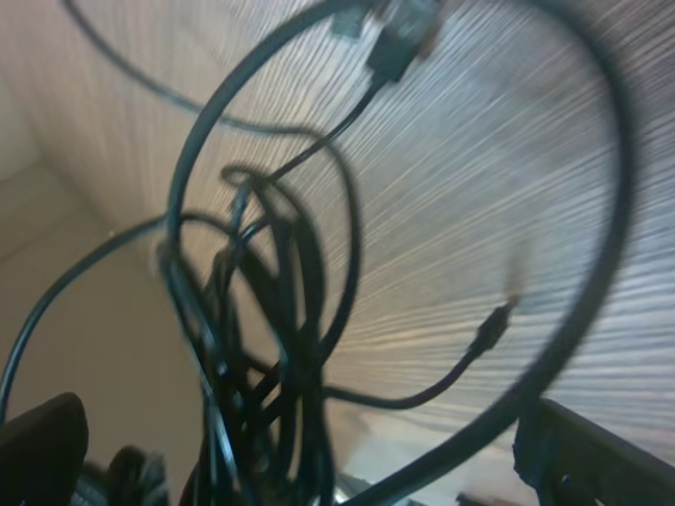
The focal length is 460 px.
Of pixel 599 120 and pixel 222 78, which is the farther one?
pixel 222 78

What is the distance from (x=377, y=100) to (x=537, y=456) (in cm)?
15.1

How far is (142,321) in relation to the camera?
75.4 cm

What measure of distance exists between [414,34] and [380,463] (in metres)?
0.581

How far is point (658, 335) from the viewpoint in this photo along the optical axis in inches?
7.35

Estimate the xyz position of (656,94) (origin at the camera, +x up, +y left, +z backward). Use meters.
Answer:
(0.044, -0.089, -0.132)

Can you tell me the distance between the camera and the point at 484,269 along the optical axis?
0.225 meters

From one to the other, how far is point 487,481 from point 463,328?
216 millimetres

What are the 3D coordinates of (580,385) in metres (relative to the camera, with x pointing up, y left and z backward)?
(-0.067, -0.123, -0.238)

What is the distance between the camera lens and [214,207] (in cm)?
39.2

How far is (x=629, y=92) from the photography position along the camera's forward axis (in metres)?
0.136

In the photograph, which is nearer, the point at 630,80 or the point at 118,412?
the point at 630,80

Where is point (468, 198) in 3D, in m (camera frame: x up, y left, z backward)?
(0.024, -0.057, -0.202)

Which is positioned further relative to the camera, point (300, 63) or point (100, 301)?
point (100, 301)

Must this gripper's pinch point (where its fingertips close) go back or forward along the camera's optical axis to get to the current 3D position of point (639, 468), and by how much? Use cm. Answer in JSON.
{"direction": "back", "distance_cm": 2.8}

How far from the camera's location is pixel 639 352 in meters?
0.199

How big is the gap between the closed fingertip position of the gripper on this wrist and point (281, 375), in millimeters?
45

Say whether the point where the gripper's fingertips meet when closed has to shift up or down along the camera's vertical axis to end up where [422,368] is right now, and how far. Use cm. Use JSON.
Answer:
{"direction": "down", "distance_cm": 5.1}

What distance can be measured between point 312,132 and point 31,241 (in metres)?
0.693

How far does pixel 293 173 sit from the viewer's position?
27.6cm

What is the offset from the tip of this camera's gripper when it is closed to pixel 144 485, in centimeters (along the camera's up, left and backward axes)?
(-2.6, 4.4, -2.1)

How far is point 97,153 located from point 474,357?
1.543ft

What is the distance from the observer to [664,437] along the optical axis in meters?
0.224

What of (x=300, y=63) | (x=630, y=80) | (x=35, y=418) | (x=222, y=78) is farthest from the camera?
(x=222, y=78)

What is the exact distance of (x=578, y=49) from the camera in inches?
5.37

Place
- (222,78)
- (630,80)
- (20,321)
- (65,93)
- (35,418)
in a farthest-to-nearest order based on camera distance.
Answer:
1. (20,321)
2. (65,93)
3. (222,78)
4. (630,80)
5. (35,418)

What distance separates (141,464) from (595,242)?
17.1cm
